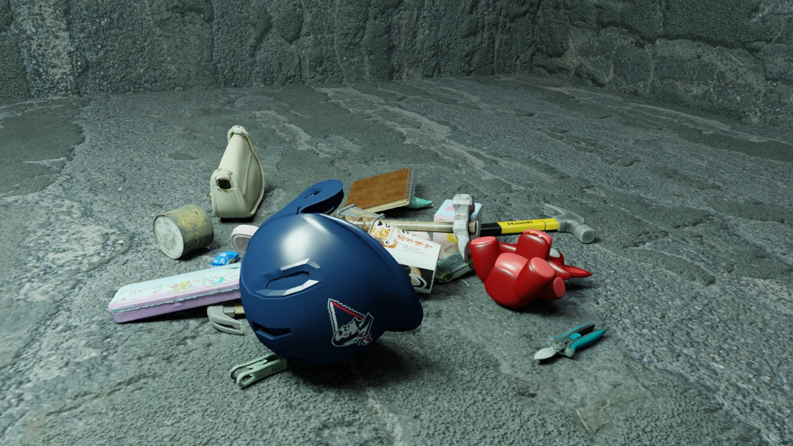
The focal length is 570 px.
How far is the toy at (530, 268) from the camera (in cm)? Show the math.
Endpoints: (476, 272), (590, 272)
True size: about 19.8 cm
Size in the image = 590 - 476 = 114 px
Distance from the camera = focal length * true size / size in the image = 570 * 19.8 / 114 = 99.0 cm
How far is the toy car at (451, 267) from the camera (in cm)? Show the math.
Endpoints: (434, 279), (472, 260)
True size: about 7.7 cm
Size in the image = sqrt((472 - 434)^2 + (279 - 260)^2) = 42 px
Distance from the camera = focal length * true size / size in the image = 570 * 7.7 / 42 = 104.5 cm
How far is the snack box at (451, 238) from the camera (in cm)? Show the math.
Endpoints: (446, 199), (446, 257)
True size: about 11.5 cm
Size in the image = 257 - 199 = 58 px
Distance from the camera = focal length * true size / size in the image = 570 * 11.5 / 58 = 113.0 cm
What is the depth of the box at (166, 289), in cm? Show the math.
Endpoints: (108, 307), (239, 280)
True size: about 21.3 cm
Size in the image = sqrt((239 - 108)^2 + (307 - 280)^2) = 134 px
Distance from the camera = focal length * true size / size in the image = 570 * 21.3 / 134 = 90.6 cm
